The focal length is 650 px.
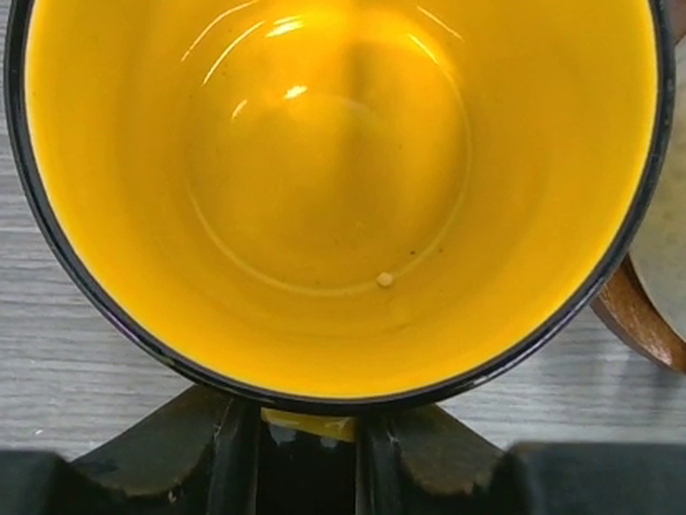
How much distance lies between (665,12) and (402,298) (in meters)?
0.062

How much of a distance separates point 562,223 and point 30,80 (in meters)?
0.079

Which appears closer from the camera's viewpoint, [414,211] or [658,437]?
[414,211]

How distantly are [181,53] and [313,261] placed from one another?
0.048 m

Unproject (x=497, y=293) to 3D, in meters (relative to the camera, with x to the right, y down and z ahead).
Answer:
(0.024, 0.006, 0.102)

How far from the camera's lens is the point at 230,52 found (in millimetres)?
131

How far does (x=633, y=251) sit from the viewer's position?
14.8 centimetres

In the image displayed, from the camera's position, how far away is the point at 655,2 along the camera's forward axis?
0.284ft

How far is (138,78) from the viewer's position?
0.369ft

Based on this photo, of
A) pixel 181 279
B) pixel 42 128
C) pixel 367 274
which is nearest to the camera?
pixel 42 128

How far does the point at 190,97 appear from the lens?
5.08 inches

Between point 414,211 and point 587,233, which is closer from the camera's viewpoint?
point 587,233

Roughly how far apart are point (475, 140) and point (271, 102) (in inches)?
1.70

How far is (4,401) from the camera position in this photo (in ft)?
0.573

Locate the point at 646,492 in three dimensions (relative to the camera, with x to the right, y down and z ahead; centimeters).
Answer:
(1.6, 1.2, 3.4)

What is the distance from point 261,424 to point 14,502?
7.3cm

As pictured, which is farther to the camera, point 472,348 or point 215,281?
point 215,281

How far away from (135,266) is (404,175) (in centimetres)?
6.4

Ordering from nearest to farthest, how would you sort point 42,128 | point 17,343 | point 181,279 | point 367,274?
point 42,128, point 181,279, point 367,274, point 17,343

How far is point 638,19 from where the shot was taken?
3.46 inches

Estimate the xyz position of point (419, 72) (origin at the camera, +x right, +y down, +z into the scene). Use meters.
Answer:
(0.016, -0.038, 0.137)

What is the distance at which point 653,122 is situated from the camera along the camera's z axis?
0.287 feet

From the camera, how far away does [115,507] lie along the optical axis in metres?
0.043
